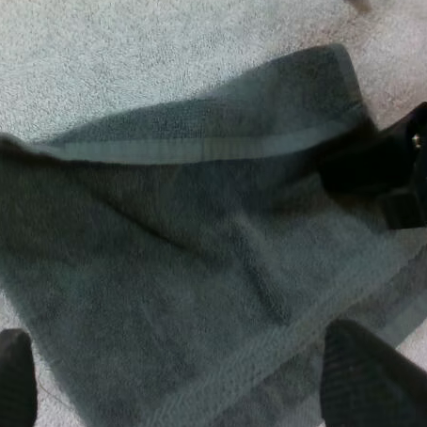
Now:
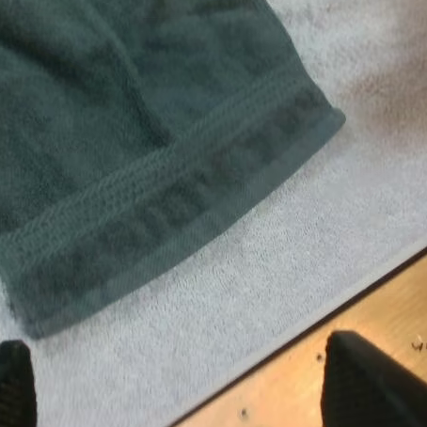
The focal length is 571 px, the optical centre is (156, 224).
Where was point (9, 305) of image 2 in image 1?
out of view
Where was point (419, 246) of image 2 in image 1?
out of view
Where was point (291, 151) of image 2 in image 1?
[406, 317]
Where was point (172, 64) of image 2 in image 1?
[293, 227]
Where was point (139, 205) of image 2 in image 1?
[257, 387]
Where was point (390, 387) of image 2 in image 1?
on the gripper
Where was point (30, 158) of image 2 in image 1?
[153, 342]
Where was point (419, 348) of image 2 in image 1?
out of view
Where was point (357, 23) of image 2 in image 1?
out of view
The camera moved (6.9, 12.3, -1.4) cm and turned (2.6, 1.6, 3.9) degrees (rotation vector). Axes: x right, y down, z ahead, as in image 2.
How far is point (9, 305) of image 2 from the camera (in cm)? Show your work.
Match in image 1: out of view, so can't triangulate
Depth by eye ≈ 31.8 cm
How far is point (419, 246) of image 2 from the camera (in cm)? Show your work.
Match in image 1: out of view, so can't triangulate
Depth by eye ≈ 43.7 cm
